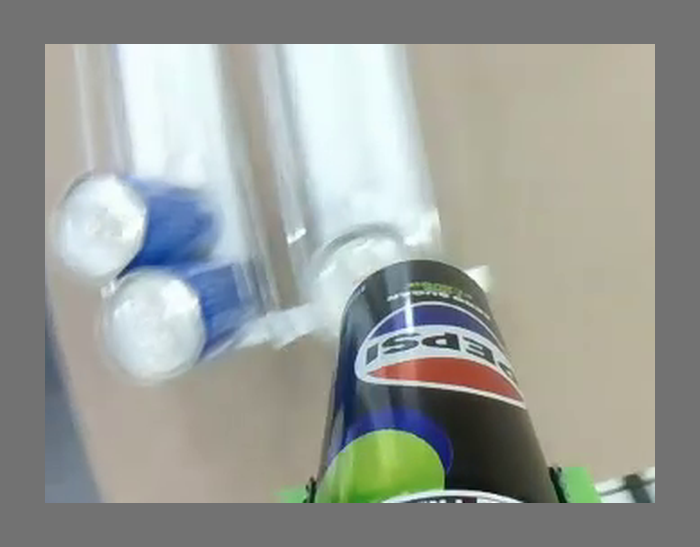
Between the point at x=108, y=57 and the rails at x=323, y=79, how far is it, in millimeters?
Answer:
The distance is about 160 mm.
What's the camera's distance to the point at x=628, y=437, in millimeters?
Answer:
The camera is 422 mm from the point at x=628, y=437.
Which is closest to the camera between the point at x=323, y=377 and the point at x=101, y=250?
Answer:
The closer one is the point at x=101, y=250.
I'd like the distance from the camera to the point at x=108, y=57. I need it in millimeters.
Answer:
Roughly 435 mm.
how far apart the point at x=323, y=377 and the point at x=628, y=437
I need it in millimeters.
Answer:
Roughly 221 mm in a straight line.
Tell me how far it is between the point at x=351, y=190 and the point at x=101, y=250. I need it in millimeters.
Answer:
177 mm
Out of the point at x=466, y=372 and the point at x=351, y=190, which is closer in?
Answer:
The point at x=466, y=372 is closer.
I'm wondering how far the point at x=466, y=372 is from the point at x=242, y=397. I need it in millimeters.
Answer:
Approximately 317 mm.
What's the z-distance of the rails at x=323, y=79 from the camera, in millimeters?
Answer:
419 mm from the camera.
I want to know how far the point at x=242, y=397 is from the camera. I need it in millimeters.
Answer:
Estimated at 439 mm.
